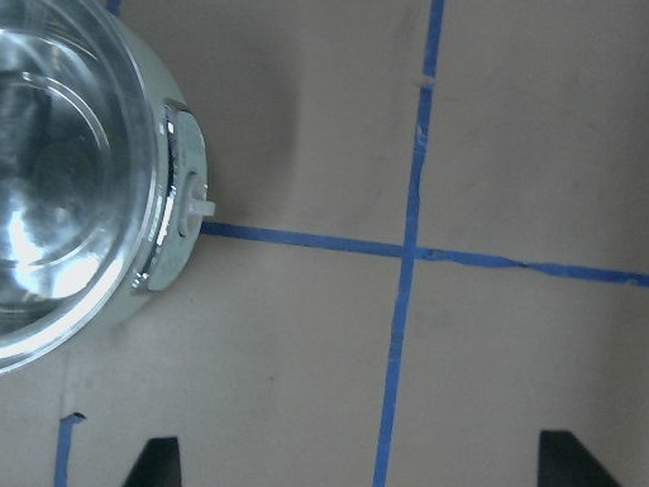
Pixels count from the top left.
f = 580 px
tcp to the lid near (30, 223) along the approach axis, how far
Measure in centimeters. roughly 24.4 cm
How far to the left or right of where the gripper is pointing is the lid near (30, 223) (centimeters)? 20.4 cm to the left
Tell me whether the lid near (30, 223) is above or below the gripper axis in the wrist view, and how far. Measure in centimeters. 4.3 cm up
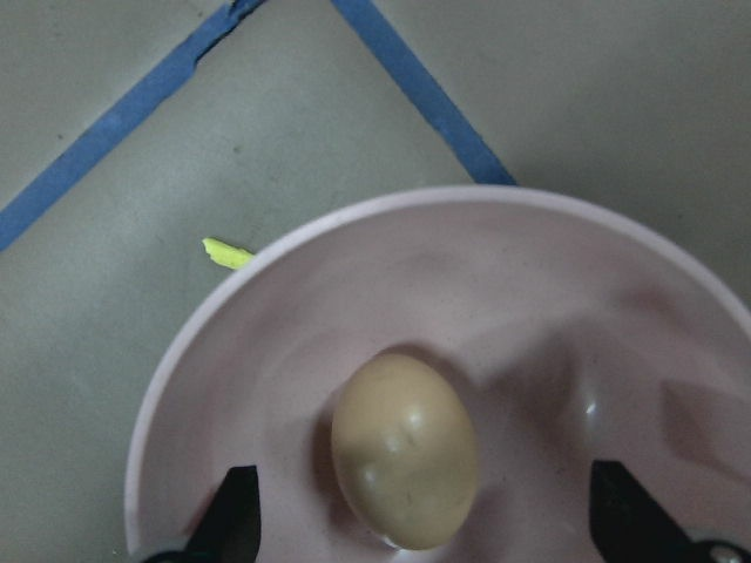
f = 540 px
tcp to the pink bowl near (528, 318) along the approach axis, how far
Measure in centimeters. roughly 1.4 cm
How far to the left or right of where the gripper is pointing is the egg near (405, 463) (centimeters)? 0.5 cm to the left
Tell me whether the egg near (405, 463) is above or below the gripper axis in the wrist view, and how far. Measure in centimeters. 0.8 cm up
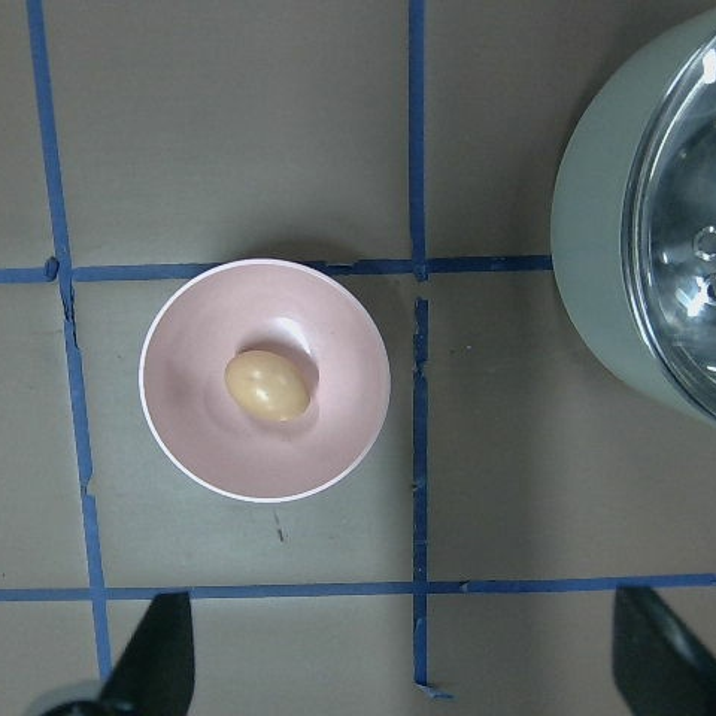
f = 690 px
tcp to the bowl near (197, 427) along the approach axis, how far
Measure in centimeters. roughly 28.8 cm
How far to the left or right of where the gripper is pointing is the bowl near (197, 427) (centimeters)? 10.8 cm to the left
